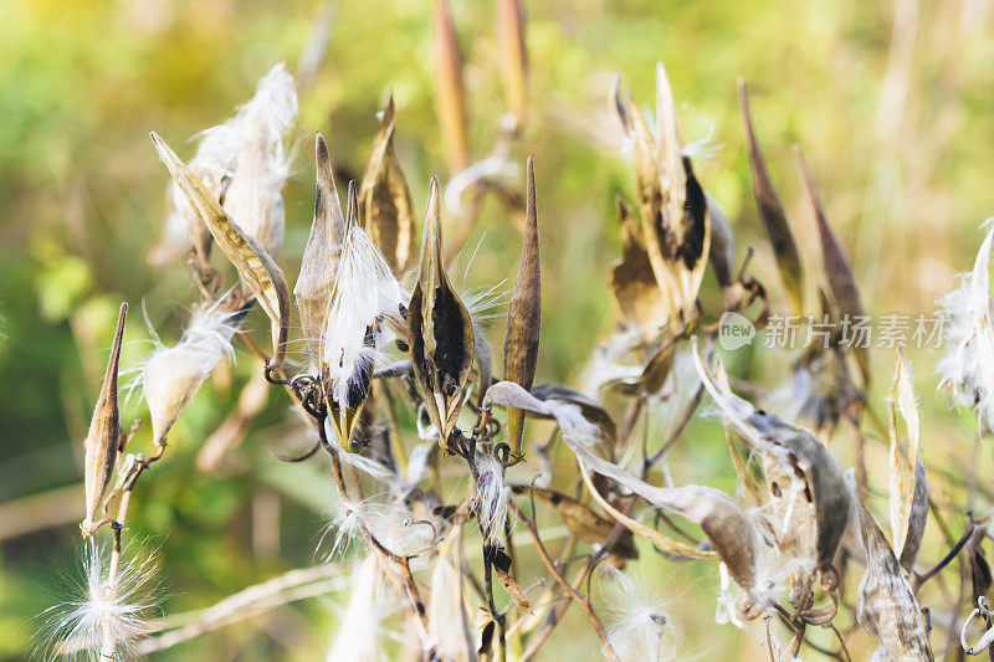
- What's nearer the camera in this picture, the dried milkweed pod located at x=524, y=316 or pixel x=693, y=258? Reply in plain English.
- The dried milkweed pod located at x=524, y=316 is in front.
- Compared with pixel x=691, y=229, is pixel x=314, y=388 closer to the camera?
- yes
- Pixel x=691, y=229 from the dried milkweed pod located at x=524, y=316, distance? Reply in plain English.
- Around 0.092 metres.
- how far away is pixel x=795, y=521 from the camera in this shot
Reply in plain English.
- Depth: 0.318 metres.
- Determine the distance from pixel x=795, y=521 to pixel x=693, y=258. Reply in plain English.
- Close to 0.101 metres.
